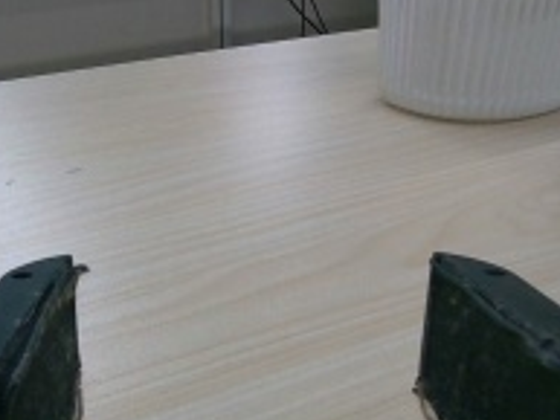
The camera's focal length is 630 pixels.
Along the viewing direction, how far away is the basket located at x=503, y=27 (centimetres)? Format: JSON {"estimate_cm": 37.4}
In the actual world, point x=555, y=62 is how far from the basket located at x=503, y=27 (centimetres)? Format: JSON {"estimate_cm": 3.9}
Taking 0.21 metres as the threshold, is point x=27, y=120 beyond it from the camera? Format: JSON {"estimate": true}
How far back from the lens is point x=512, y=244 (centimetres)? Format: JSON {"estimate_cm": 27.8}
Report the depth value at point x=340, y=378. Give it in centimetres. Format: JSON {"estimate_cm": 20.1}
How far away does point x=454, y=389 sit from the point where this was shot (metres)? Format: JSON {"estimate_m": 0.098}
